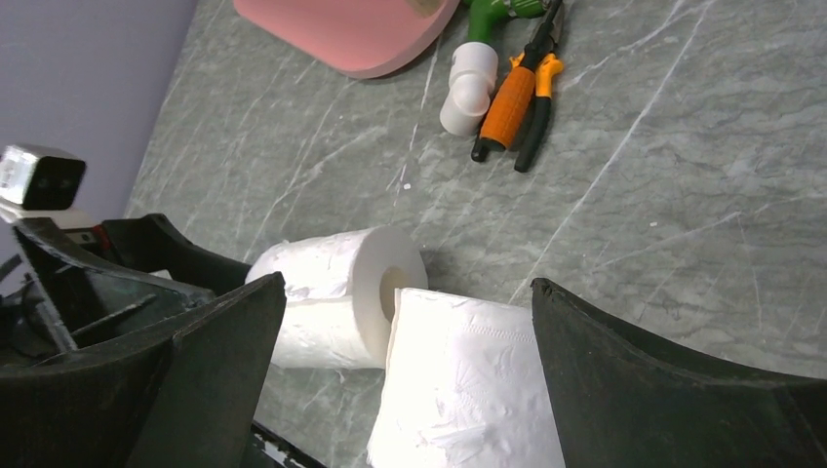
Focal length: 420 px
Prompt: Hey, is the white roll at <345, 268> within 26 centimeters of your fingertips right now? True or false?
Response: True.

